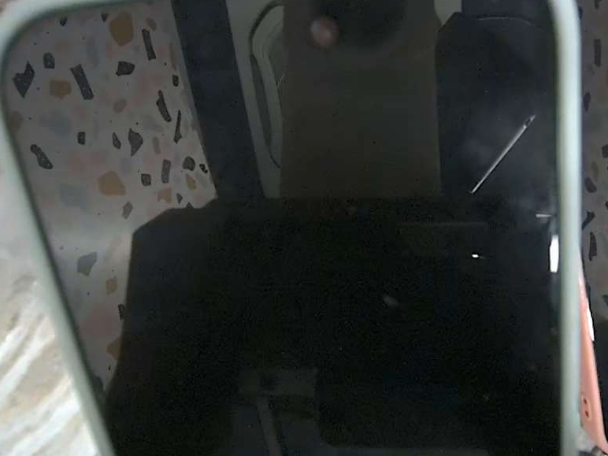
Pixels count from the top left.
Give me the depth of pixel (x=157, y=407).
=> 3.4 inches
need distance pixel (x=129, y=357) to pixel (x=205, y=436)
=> 0.6 inches
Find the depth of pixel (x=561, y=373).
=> 3.0 inches
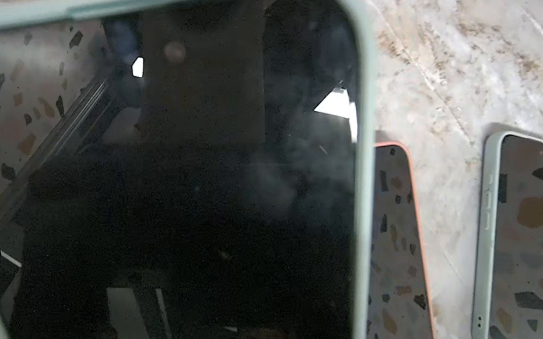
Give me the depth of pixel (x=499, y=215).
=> 12.3 inches
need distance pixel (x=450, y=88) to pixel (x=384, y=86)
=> 2.3 inches
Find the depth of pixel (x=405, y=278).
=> 10.6 inches
